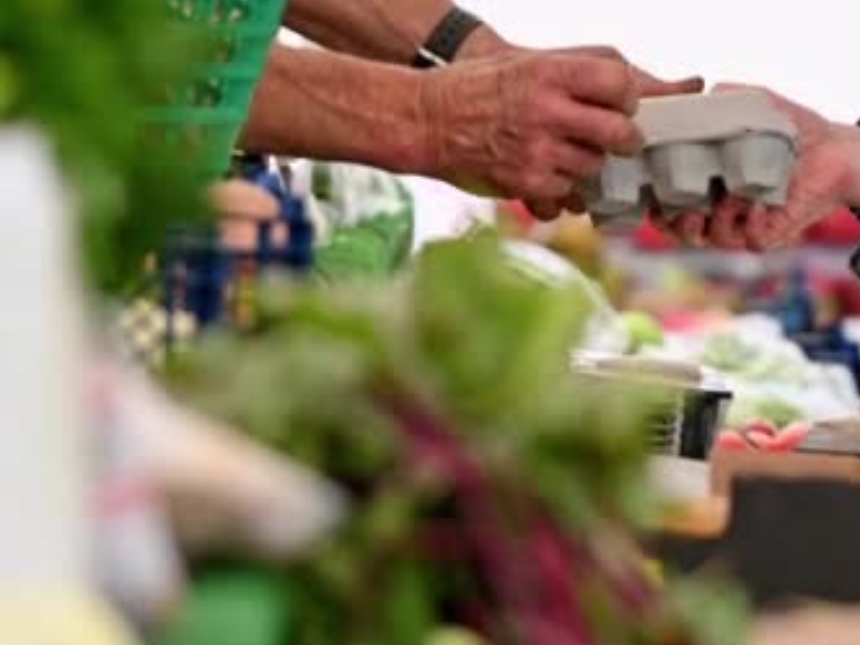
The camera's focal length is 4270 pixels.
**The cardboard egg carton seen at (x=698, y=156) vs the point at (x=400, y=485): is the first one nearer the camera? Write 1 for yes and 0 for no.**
0

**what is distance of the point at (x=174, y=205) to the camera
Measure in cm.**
Approximately 158cm.

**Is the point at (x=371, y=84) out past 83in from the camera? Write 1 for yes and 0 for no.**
1

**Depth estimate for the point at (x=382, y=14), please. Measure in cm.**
Looks like 302cm.

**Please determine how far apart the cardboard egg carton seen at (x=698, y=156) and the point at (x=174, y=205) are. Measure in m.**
I get 1.22m.

